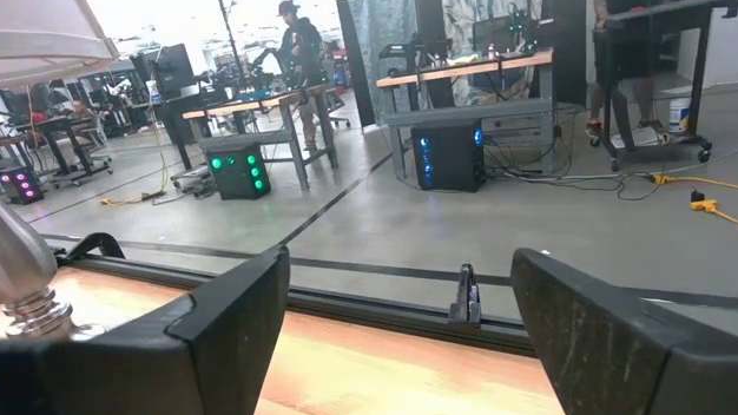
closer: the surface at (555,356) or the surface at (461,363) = the surface at (555,356)
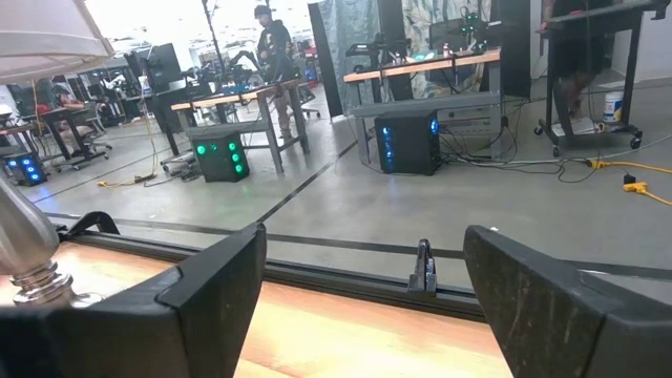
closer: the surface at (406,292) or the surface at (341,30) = the surface at (406,292)
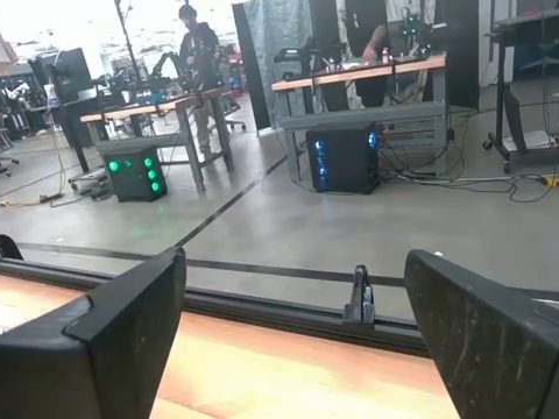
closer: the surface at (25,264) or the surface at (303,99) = the surface at (25,264)
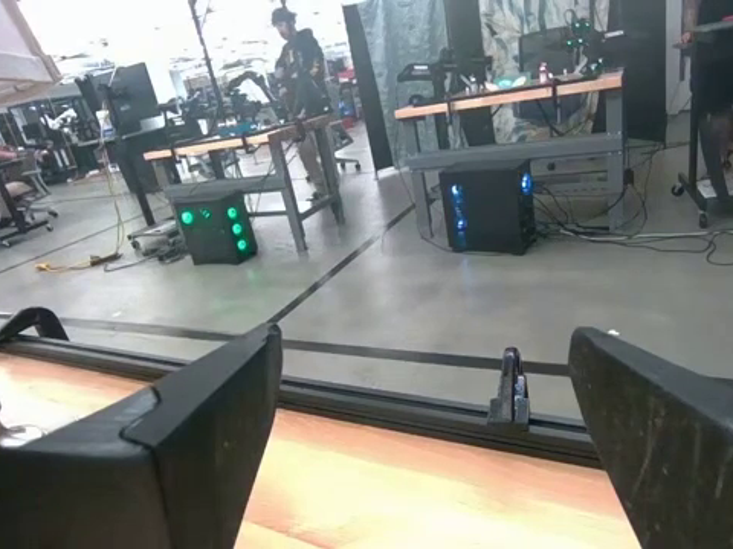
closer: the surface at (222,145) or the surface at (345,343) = the surface at (345,343)
